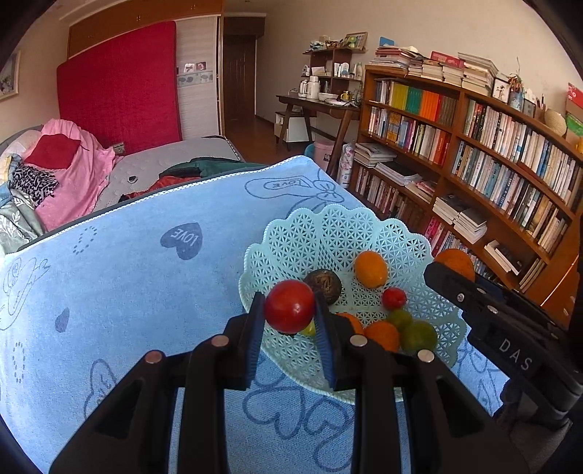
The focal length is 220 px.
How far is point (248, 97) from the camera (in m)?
4.386
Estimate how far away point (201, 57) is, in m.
2.104
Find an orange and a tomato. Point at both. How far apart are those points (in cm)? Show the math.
Orange: pixel (371, 270), depth ~ 22.4 cm
Tomato: pixel (288, 308), depth ~ 10.6 cm
Gap in the image plane ~ 8.7 cm
Depth gap = 22.4 - 10.6 = 11.8 cm
Total distance = sqrt(gap in the image plane**2 + depth gap**2) = sqrt(8.7**2 + 11.8**2) = 14.7 cm
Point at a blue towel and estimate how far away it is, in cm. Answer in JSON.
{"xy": [136, 279], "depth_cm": 22.7}
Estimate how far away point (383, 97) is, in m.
1.297
